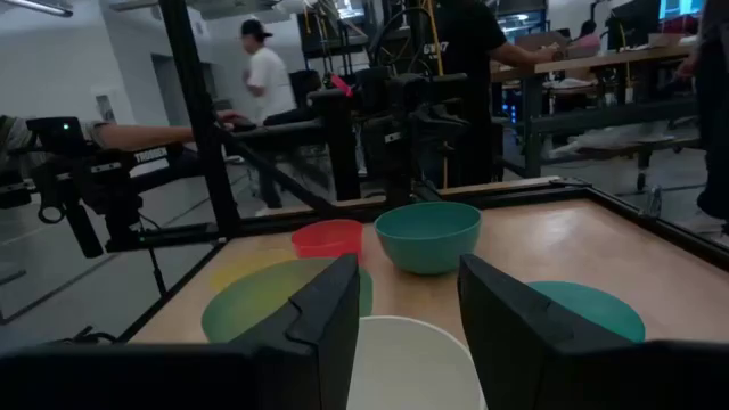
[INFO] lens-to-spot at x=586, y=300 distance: 0.355 meters
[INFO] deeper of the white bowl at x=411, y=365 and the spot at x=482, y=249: The spot at x=482, y=249
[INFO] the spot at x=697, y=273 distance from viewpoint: 0.432 meters
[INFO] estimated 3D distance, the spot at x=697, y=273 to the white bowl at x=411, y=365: 0.384 meters
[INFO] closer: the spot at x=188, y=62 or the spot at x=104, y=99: The spot at x=188, y=62
